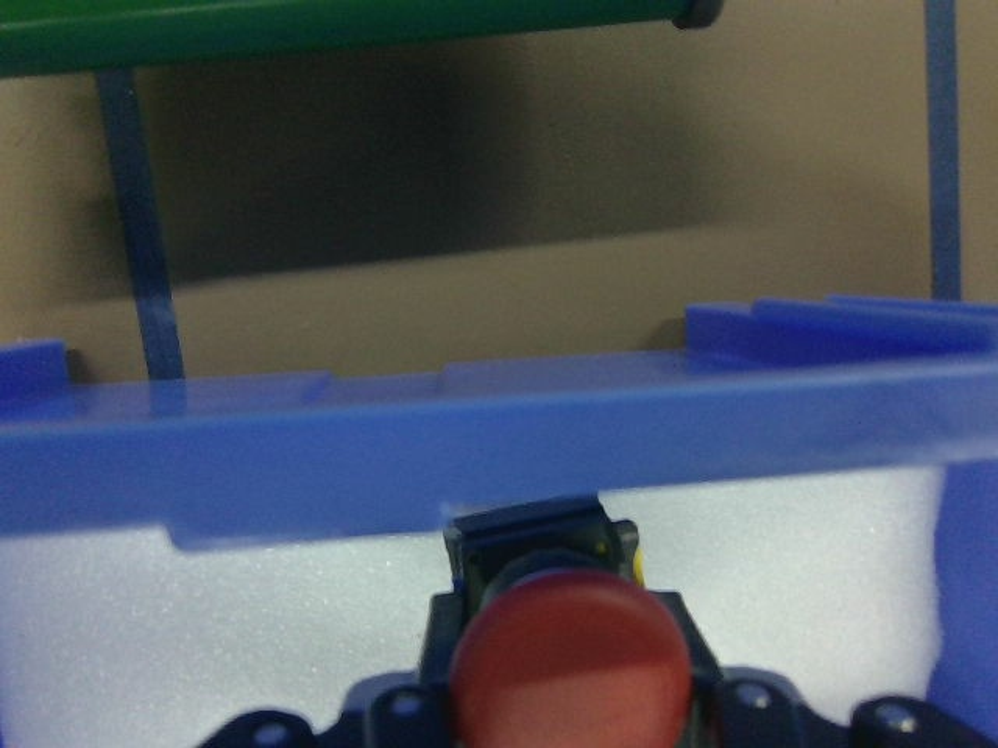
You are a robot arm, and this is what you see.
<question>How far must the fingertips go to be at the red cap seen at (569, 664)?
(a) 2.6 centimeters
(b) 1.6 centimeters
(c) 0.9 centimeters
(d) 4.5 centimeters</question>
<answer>d</answer>
